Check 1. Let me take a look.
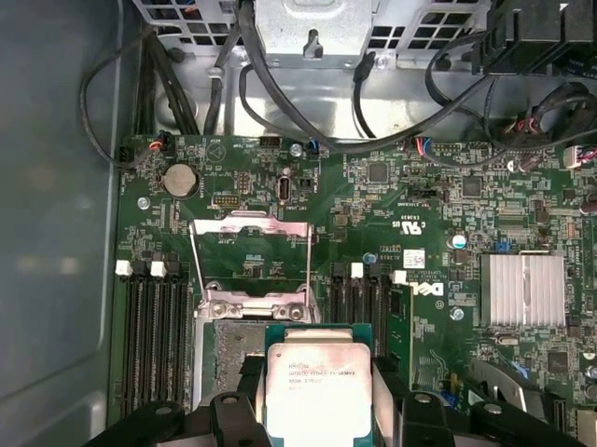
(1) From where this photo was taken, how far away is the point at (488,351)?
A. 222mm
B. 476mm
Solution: A
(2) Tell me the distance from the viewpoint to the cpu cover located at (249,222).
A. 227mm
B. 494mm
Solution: A
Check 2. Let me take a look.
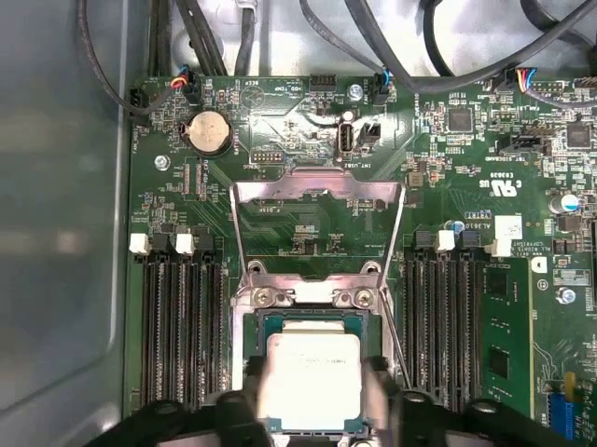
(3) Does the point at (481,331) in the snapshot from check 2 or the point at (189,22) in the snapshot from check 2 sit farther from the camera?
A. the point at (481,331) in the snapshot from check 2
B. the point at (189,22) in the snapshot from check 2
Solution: B
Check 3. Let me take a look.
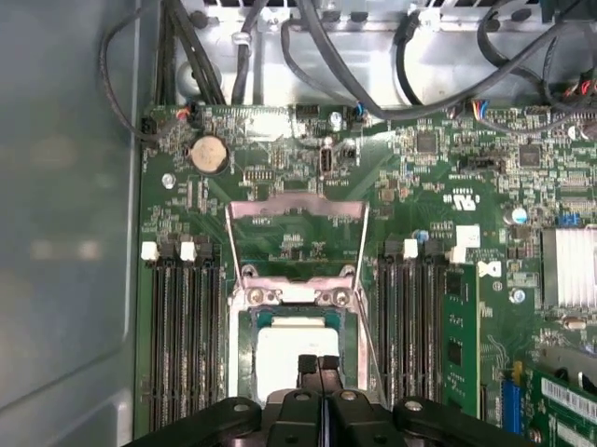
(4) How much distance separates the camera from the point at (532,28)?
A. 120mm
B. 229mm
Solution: B
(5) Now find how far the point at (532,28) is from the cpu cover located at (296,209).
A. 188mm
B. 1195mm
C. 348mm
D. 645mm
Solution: A
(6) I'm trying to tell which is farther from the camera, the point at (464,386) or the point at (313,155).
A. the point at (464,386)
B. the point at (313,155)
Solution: B
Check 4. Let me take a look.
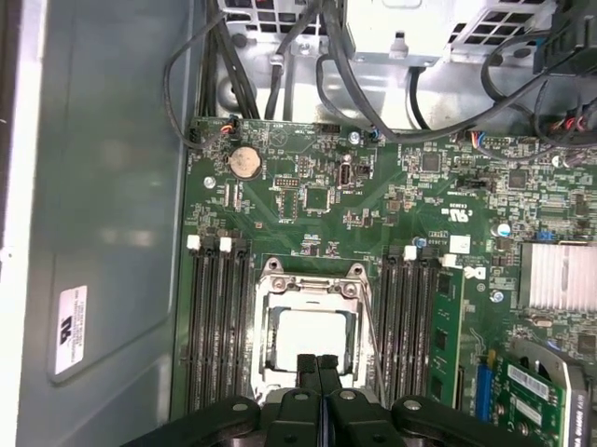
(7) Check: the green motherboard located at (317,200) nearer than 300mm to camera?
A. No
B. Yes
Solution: B
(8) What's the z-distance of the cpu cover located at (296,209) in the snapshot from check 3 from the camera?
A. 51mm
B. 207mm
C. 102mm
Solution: B
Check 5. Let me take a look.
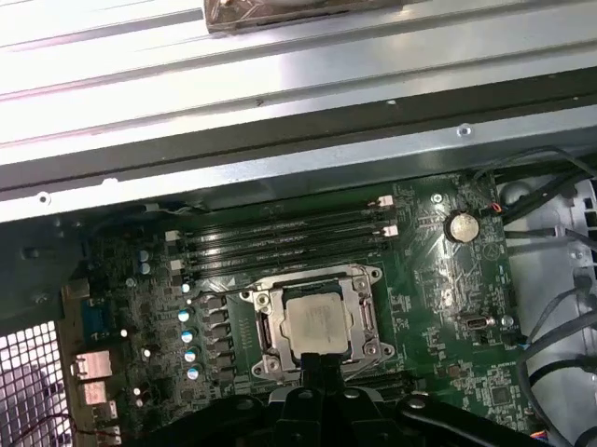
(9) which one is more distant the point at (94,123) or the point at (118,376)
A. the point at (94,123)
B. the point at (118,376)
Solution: A
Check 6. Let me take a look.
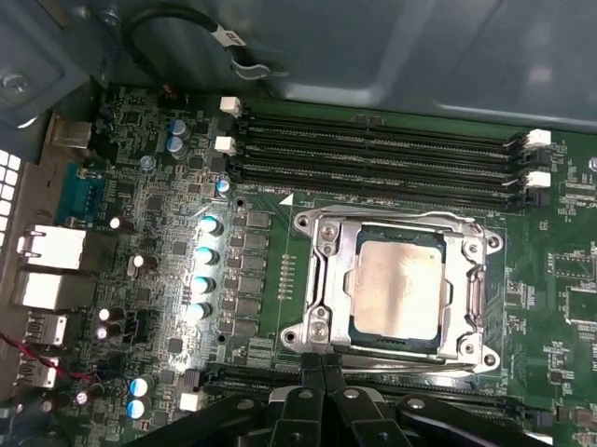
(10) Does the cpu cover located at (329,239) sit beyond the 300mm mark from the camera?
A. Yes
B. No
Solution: B
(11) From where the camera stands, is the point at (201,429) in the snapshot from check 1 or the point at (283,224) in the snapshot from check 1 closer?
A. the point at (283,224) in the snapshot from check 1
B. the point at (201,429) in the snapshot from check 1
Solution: B
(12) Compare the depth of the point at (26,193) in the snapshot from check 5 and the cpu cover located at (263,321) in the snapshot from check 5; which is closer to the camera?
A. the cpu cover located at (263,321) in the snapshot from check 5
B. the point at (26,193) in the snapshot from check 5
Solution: B
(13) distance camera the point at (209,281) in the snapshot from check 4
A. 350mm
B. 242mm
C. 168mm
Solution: B
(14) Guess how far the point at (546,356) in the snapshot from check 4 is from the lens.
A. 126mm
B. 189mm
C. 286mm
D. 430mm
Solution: B
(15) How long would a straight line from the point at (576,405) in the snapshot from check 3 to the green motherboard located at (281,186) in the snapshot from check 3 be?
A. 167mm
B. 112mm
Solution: A
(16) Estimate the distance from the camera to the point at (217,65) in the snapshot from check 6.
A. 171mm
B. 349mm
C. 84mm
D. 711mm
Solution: A
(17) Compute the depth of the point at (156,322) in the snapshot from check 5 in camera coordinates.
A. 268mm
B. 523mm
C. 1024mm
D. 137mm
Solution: A
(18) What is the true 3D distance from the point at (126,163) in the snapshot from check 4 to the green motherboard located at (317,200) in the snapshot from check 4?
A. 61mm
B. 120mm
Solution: B
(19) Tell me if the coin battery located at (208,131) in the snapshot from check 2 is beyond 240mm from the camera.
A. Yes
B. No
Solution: B
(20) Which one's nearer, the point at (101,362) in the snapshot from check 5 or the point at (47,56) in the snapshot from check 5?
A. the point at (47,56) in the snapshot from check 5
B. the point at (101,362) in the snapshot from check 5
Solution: B
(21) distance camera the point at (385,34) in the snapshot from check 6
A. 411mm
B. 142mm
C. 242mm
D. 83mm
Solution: B
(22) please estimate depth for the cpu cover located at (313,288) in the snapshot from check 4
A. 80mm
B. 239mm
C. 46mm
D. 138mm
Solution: B
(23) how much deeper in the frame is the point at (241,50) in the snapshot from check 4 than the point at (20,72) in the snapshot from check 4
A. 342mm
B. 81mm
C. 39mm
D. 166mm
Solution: D
